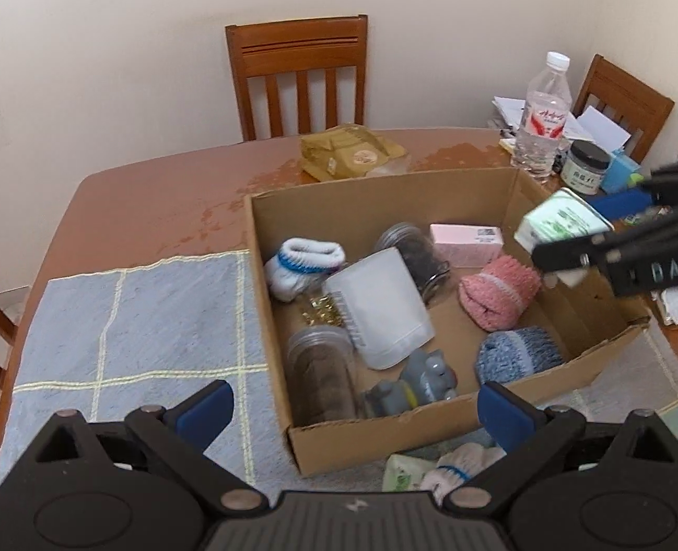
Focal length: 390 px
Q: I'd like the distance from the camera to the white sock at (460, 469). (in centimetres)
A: From where the picture was taken, the white sock at (460, 469) is about 20.6 cm away.
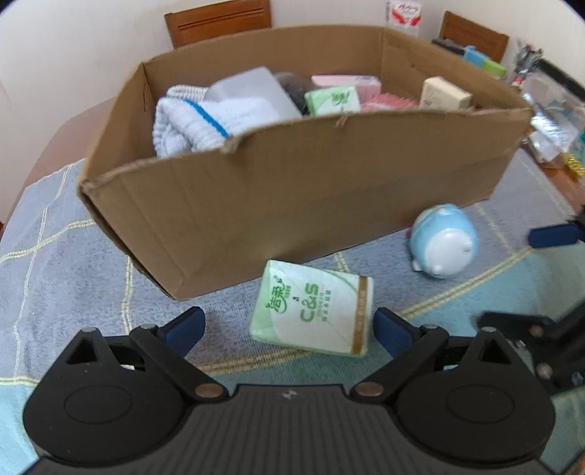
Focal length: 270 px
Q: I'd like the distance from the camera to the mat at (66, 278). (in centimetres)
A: From where the picture was taken, the mat at (66, 278) is about 17.4 cm away.
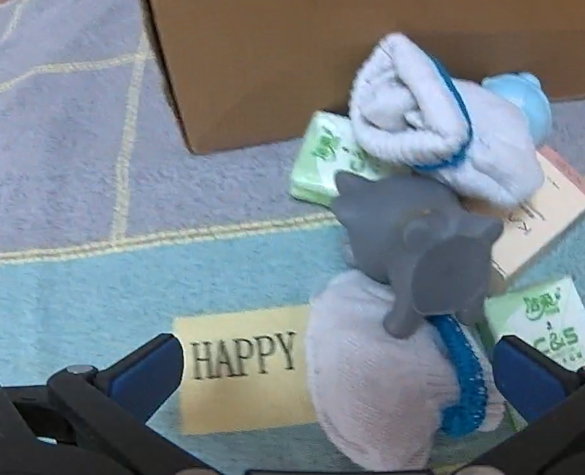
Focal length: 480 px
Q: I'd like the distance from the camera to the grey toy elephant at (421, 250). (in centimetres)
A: From where the picture was taken, the grey toy elephant at (421, 250) is about 14.1 cm away.
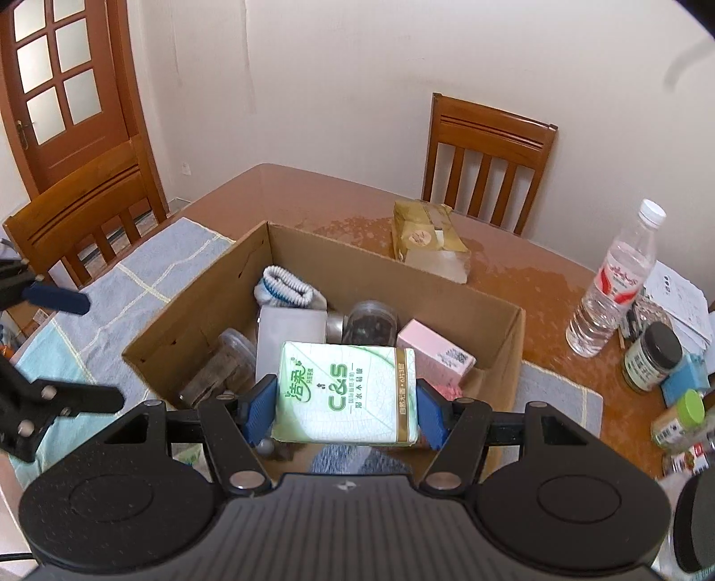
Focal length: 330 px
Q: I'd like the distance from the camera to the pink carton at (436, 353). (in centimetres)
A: From where the picture was taken, the pink carton at (436, 353) is about 31.1 cm away.
